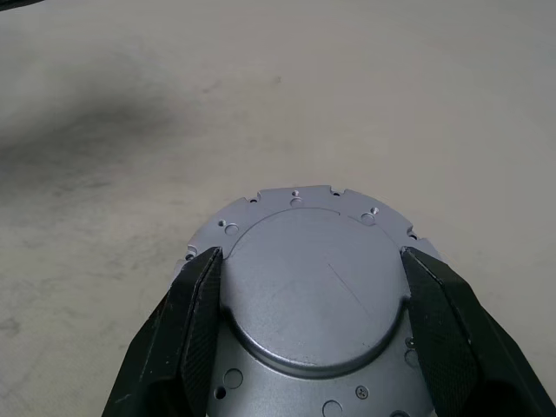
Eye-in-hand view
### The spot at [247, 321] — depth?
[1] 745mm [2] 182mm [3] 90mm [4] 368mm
[3]

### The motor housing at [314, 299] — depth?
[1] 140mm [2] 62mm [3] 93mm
[3]

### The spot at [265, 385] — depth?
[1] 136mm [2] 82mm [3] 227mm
[2]

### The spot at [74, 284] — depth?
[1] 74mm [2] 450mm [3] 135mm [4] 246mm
[3]

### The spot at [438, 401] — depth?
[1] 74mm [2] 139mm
[1]

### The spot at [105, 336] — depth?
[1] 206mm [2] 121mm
[2]

